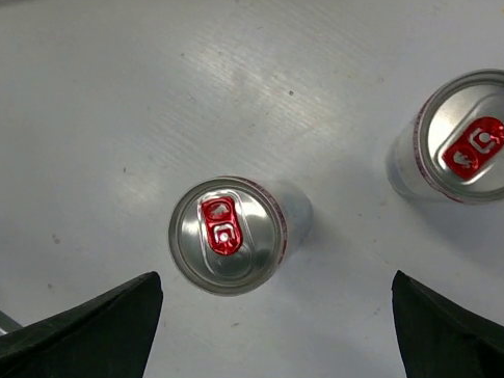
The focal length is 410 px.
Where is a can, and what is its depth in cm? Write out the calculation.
Position in the image: (478, 142)
Opposite edges: (470, 73), (470, 203)
Apparent size = 203 - 73 = 130 px
True size ≈ 5.0 cm
Distance from the camera = focal length · true size / apparent size = 410 · 5.0 / 130 = 15.8 cm
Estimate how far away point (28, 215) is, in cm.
33.5
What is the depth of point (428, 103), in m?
0.161
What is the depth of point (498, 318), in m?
0.290
